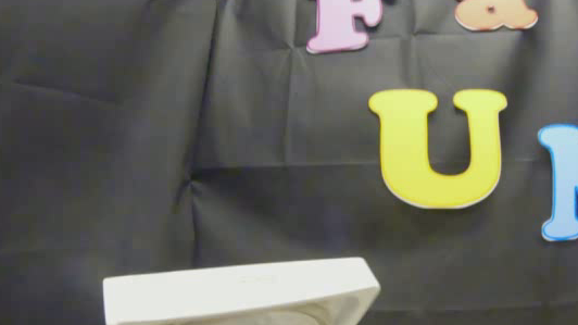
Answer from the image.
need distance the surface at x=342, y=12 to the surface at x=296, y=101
Around 374 millimeters
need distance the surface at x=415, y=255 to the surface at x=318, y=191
Around 299 millimeters
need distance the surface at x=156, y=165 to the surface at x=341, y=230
Around 553 millimeters
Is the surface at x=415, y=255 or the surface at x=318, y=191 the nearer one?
The surface at x=415, y=255
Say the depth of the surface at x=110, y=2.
Around 825 millimeters
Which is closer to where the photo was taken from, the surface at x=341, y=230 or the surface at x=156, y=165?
The surface at x=341, y=230
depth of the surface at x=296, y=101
Around 967 millimeters
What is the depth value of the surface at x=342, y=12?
Around 993 millimeters
